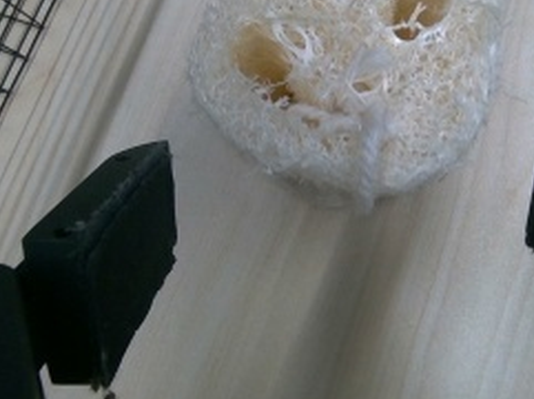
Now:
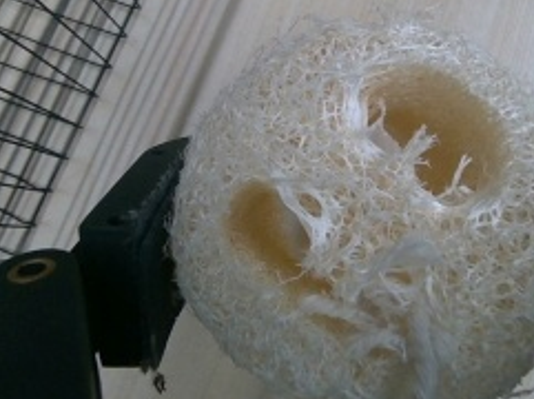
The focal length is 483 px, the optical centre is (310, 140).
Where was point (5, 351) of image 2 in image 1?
on the gripper
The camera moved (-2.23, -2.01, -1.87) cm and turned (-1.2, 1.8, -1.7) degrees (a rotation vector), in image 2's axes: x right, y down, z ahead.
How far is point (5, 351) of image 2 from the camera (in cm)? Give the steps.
Same point in image 1: it moves with the camera, so can't triangulate
Depth by eye ≈ 5.1 cm
